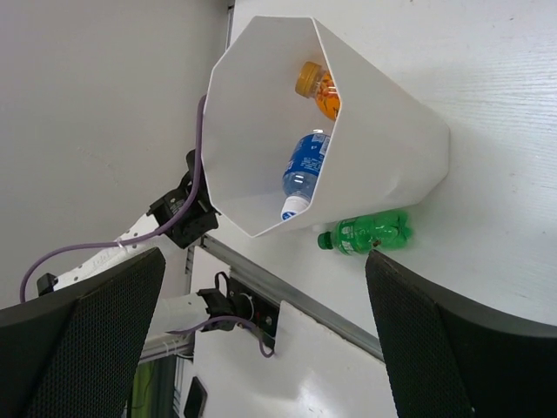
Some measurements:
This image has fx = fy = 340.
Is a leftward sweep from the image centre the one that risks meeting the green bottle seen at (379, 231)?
No.
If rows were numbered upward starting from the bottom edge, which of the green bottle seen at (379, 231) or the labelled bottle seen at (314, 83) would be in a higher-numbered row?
The labelled bottle.
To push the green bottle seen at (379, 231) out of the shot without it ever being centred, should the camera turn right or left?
Left.
